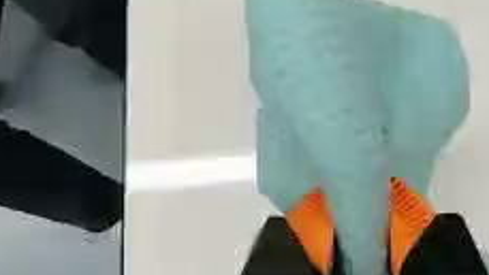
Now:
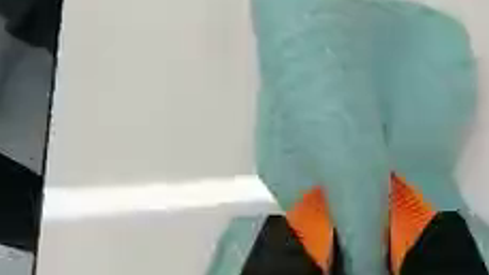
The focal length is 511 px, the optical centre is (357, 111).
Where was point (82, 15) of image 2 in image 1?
[143, 46]
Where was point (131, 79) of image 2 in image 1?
[182, 93]
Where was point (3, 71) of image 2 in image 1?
[29, 64]
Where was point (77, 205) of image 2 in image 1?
[150, 182]
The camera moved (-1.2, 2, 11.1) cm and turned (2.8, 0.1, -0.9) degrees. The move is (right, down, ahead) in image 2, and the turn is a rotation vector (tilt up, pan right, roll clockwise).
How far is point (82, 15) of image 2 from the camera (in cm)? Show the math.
In image 1: (143, 46)
Lens distortion: small
Without the rotation = (143, 46) rotated by (-2.8, -0.1, 0.9) degrees = (144, 68)
Disparity in x = 144 - 82 = 62 px
Pixels from centre = 144 - 357 = -213 px
Depth = (focal length × move right - pixels from centre × move ahead) / disparity = (511 × (-1.2) - (-213) × 11.1) / 62 = (-613.2 - (-2364.3)) / 62 = 1751.1 / 62 = 28.2 cm
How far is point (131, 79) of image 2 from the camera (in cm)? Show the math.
In image 1: (182, 93)
Lens distortion: small
Without the rotation = (182, 93) rotated by (-2.8, -0.1, 0.9) degrees = (181, 115)
Disparity in x = 181 - 131 = 50 px
Pixels from centre = 181 - 357 = -176 px
Depth = (focal length × move right - pixels from centre × move ahead) / disparity = (511 × (-1.2) - (-176) × 11.1) / 50 = (-613.2 - (-1953.6)) / 50 = 1340.4 / 50 = 26.8 cm
